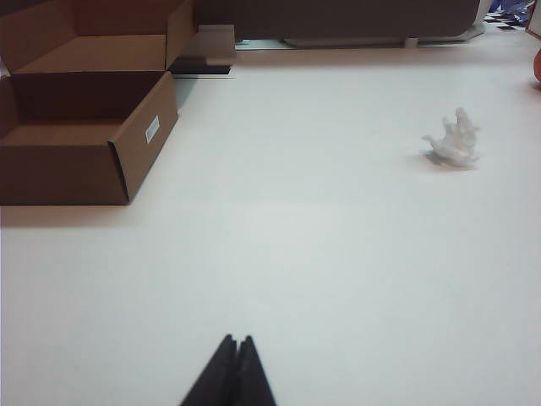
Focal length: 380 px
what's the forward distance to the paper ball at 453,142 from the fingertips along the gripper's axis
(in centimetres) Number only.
30
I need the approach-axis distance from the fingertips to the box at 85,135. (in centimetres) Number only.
36
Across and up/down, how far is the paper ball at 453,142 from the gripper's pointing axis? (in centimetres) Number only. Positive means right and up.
(18, -7)
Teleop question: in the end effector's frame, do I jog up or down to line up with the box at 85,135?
down
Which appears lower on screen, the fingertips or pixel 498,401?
pixel 498,401
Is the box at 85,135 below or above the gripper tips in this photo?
above
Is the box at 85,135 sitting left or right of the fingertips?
left
